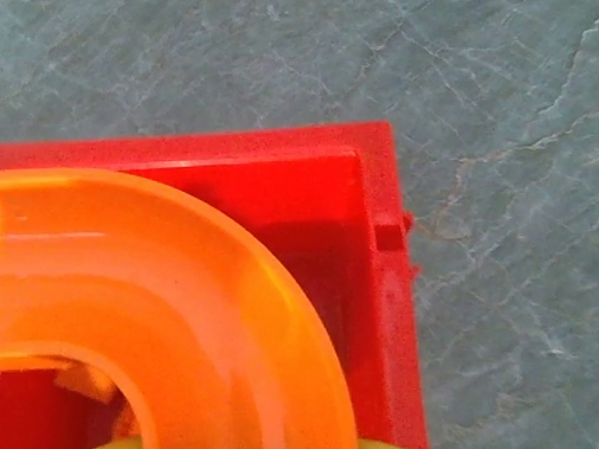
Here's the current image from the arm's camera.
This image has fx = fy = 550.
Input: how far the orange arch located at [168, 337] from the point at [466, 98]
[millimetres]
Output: Close to 201 millimetres.
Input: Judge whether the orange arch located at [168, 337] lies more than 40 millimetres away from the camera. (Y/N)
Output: Y.
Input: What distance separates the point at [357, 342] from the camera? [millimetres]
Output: Approximately 166 millimetres.
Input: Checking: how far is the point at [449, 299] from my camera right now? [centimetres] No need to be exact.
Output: Its depth is about 21 centimetres.
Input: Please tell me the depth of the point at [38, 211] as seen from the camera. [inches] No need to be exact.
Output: Close to 4 inches.
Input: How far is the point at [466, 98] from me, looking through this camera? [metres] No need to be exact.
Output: Depth: 0.25 metres.
